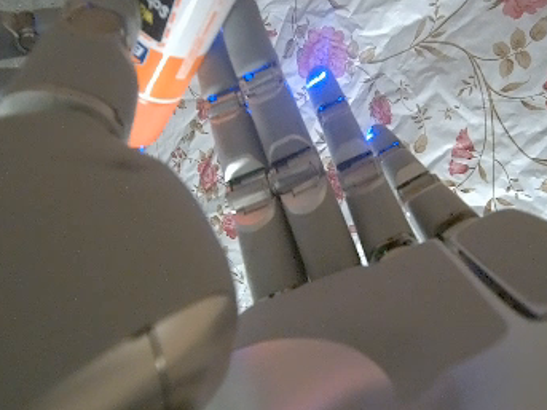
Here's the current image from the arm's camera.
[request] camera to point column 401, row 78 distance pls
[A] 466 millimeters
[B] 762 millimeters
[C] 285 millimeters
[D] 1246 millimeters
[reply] A
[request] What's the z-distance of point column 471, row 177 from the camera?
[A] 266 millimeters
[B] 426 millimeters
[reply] B
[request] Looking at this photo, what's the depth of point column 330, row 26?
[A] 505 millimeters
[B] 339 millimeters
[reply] A
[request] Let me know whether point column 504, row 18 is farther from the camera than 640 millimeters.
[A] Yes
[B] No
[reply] B
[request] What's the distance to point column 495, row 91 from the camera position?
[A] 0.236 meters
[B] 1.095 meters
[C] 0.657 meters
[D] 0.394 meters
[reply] D
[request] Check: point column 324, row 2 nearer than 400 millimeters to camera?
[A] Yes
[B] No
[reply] B
